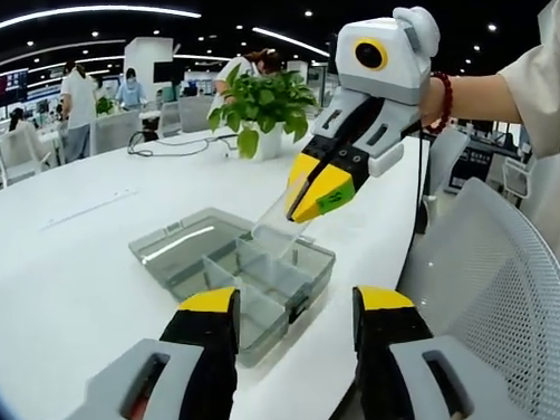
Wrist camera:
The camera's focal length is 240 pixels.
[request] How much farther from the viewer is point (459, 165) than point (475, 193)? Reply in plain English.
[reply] Along the optical axis, point (459, 165) is offset behind point (475, 193) by 2.022 metres.
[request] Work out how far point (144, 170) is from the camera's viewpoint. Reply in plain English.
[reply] The distance from the camera to point (144, 170) is 0.650 metres.
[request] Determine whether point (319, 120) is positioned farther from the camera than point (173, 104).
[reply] no
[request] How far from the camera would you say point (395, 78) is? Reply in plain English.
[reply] Seen from the camera, point (395, 78) lies at a depth of 0.141 metres.
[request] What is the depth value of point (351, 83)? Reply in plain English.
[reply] Looking through the camera, point (351, 83) is about 0.177 metres away.
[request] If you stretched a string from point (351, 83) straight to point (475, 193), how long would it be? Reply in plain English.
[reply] distance from point (351, 83) to point (475, 193) is roughly 0.221 metres
